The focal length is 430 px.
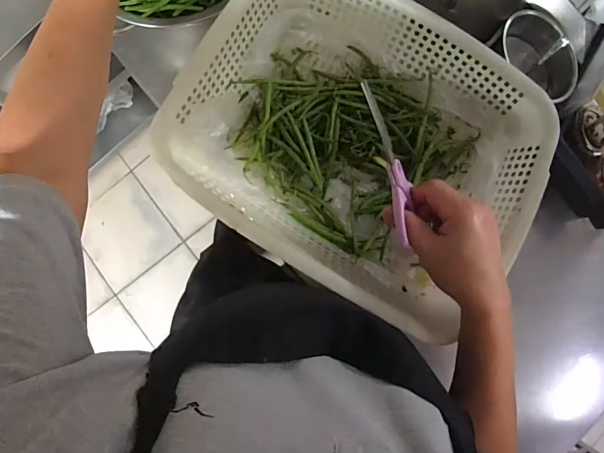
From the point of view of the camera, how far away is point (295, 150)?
0.503 metres

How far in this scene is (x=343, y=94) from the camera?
50.6 cm

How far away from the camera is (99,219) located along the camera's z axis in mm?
1361

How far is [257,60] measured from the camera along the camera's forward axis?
0.473 metres

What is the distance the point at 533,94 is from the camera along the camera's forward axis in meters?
0.427

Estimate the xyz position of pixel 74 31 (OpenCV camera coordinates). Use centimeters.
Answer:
(-17.3, -15.1, 27.7)

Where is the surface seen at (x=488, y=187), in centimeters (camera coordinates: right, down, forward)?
(22.9, -3.8, 48.8)

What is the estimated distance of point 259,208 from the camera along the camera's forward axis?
48.1 cm

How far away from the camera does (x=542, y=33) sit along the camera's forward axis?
492mm

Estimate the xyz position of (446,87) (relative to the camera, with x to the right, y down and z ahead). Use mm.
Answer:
(186, -162, 498)

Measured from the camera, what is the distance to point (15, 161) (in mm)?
245

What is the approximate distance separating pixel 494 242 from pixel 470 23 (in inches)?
10.37

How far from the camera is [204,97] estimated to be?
0.443m
